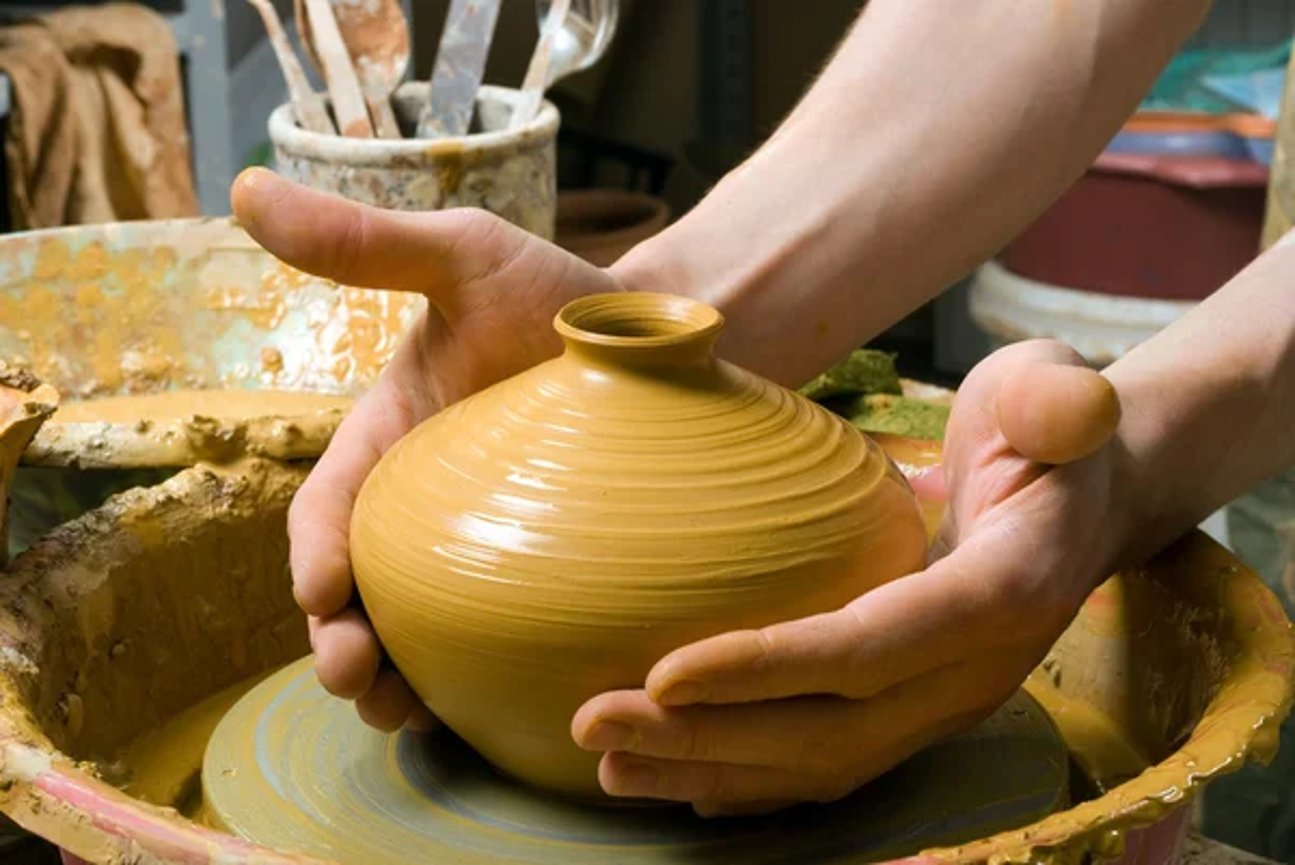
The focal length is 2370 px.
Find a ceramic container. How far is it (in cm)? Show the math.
Position in the image: (611, 527)
Edge pixels: (374, 622), (857, 432)
Apparent size = √((857 - 374)² + (622 - 432)²) = 519 px
True size ≈ 13.6 cm
Depth = focal length · true size / apparent size = 2370 · 13.6 / 519 = 62.1 cm
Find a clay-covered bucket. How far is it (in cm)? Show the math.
Position in the image: (434, 160)
Edge pixels: (275, 152), (555, 169)
Apparent size = √((555 - 275)² + (169 - 152)²) = 281 px
True size ≈ 13.3 cm
Depth = focal length · true size / apparent size = 2370 · 13.3 / 281 = 112.2 cm
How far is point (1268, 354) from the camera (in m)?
0.679
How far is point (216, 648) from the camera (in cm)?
78.2
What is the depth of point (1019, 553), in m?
0.609
